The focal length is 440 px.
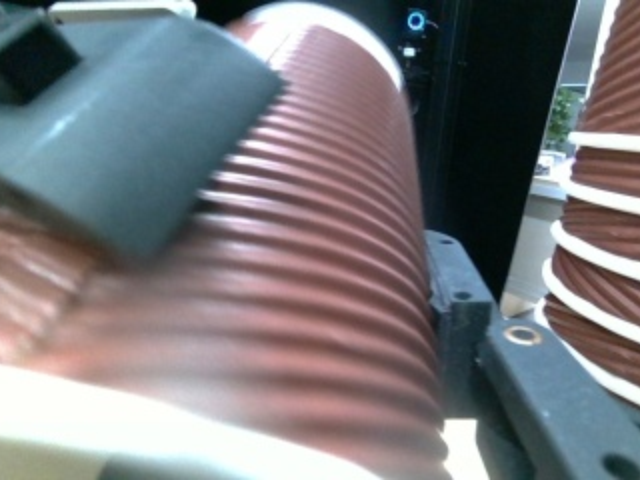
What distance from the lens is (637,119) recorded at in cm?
9.7

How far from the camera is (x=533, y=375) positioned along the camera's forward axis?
65 mm

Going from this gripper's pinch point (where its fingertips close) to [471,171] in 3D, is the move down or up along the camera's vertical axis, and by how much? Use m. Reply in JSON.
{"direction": "up", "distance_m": 0.257}

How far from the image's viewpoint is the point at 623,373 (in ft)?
0.307

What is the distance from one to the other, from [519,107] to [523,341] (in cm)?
159.4

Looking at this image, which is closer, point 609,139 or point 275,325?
point 275,325

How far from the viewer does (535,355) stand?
0.229ft

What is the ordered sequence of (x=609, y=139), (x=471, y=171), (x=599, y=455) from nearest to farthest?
1. (x=599, y=455)
2. (x=609, y=139)
3. (x=471, y=171)

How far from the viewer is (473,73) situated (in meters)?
1.466

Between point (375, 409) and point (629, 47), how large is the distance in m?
0.110

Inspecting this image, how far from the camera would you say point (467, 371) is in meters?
0.082

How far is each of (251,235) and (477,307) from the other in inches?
1.82

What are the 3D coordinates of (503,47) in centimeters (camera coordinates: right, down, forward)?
(62.1, -65.5, 141.7)

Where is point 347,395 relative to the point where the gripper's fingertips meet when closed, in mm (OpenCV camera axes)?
(-15, 14, -54)

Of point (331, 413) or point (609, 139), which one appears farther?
point (609, 139)

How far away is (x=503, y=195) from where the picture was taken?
1511mm

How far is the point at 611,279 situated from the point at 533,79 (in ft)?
5.153

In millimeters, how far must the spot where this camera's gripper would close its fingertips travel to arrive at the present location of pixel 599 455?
66

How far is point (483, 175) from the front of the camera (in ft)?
4.992

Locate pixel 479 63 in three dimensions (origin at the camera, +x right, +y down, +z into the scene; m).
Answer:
(0.550, -0.612, 1.452)

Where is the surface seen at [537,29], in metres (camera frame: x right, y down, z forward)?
(0.719, -0.700, 1.372)

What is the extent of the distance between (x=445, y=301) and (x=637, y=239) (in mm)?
52

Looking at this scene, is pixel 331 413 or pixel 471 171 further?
pixel 471 171

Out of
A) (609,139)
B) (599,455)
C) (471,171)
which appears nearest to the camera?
(599,455)

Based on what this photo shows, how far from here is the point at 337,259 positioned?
6.8cm

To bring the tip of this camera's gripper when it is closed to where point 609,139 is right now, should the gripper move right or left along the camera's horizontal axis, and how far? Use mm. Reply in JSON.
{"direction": "right", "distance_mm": 53}

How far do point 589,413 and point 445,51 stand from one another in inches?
59.05
